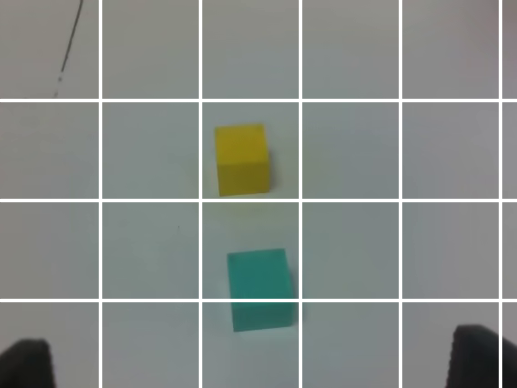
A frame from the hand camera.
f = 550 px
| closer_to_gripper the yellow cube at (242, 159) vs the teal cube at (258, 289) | teal cube |
